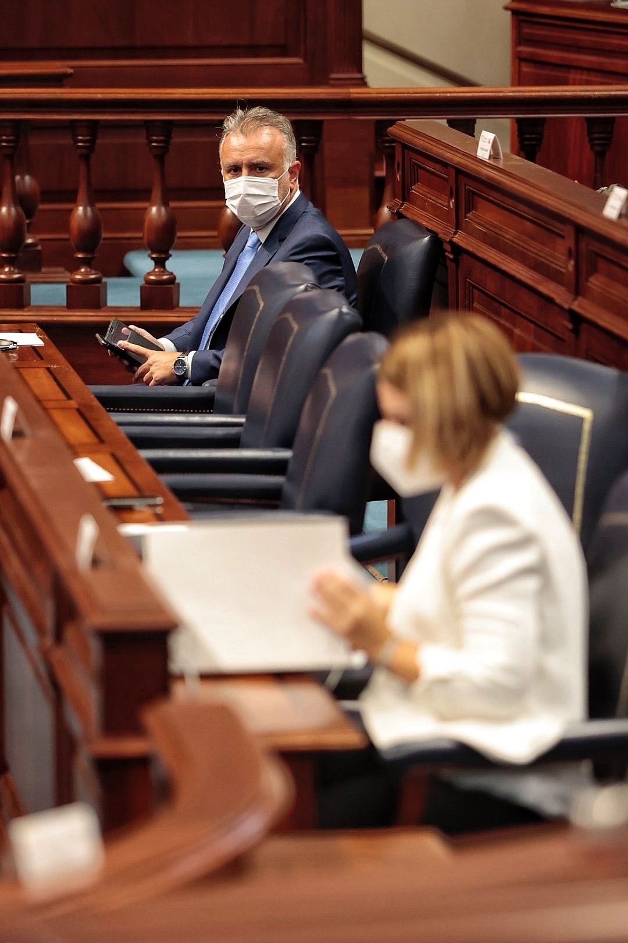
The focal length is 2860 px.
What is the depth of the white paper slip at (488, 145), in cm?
658.6
